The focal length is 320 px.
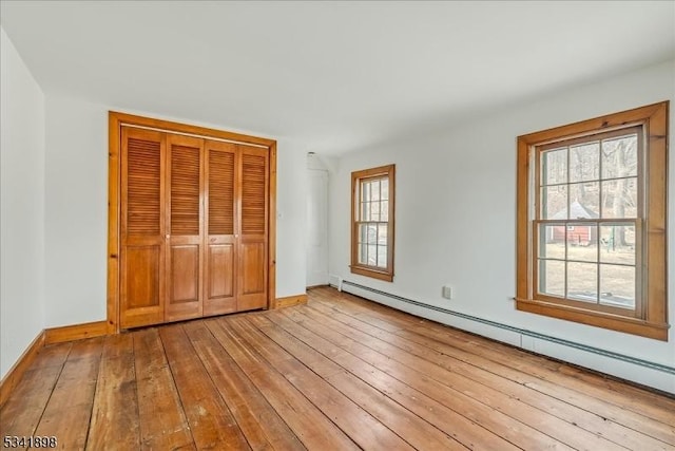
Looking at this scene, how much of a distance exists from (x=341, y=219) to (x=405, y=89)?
10.0 feet

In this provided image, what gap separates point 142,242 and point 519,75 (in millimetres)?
3859

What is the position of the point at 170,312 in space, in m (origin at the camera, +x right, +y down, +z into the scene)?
(-1.87, 0.97, 3.59)

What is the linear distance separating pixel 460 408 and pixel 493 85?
2453 millimetres

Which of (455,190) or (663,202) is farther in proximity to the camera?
(455,190)

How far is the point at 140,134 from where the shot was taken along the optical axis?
3.42 m

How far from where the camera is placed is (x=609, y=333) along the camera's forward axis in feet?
8.16

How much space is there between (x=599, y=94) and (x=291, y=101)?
2.59 metres

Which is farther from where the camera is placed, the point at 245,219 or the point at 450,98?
the point at 245,219

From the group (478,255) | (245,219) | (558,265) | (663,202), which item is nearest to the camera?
(663,202)

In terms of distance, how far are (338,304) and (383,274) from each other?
0.79 meters

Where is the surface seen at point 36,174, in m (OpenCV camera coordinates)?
(-2.58, -0.43, 2.74)

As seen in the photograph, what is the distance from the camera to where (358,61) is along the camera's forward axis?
90.7 inches

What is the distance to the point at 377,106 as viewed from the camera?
10.4 ft

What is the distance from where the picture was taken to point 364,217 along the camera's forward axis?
5.22 meters

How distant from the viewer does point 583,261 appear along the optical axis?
2709 millimetres

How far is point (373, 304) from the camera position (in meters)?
4.65

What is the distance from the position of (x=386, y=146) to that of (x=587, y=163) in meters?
2.49

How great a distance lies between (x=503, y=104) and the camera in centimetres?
305

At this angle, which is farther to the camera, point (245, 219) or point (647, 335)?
point (245, 219)

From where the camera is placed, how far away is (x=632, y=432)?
1.80m

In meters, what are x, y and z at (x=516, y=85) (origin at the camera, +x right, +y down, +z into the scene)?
(1.48, -1.16, 2.65)

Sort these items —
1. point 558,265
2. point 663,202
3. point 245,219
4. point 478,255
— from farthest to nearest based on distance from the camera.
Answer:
point 245,219, point 478,255, point 558,265, point 663,202
